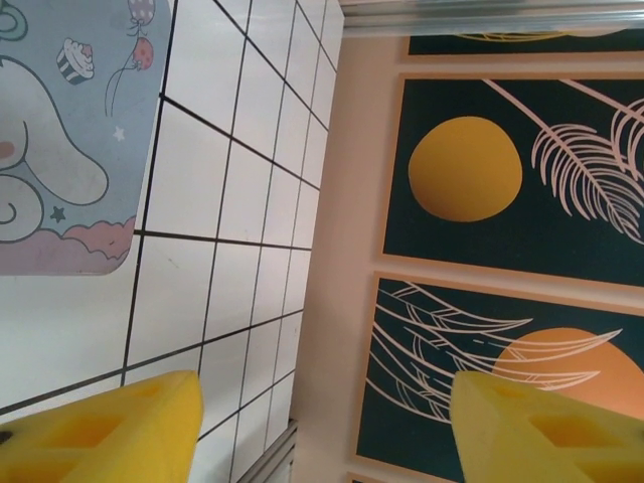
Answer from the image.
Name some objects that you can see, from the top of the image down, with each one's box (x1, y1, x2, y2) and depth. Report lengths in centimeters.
- blue cartoon mat: [0, 0, 170, 275]; 14.3 cm
- dark green art print: [409, 29, 644, 56]; 59.8 cm
- dark green art print: [383, 78, 644, 287]; 62.4 cm
- dark green art print: [356, 278, 644, 481]; 66.1 cm

